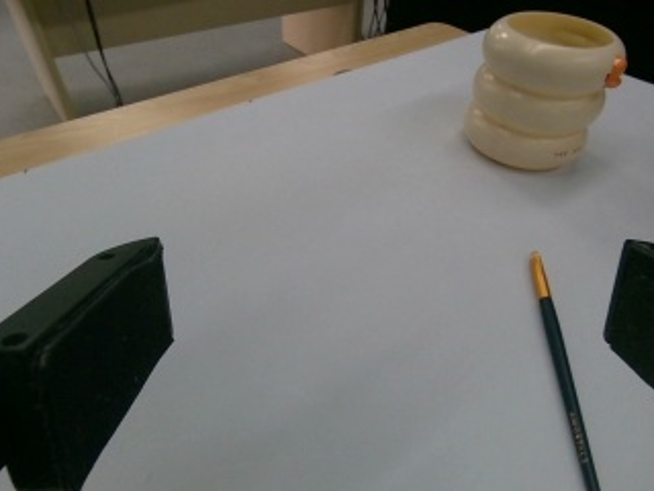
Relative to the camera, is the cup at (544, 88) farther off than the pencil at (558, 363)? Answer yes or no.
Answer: Yes.
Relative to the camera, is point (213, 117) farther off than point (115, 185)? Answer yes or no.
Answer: Yes.
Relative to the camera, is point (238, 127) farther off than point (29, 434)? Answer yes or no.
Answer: Yes.
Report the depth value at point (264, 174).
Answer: 35.1 cm.
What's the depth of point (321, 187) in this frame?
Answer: 34.2 cm.
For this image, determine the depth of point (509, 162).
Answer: 36.0 cm.
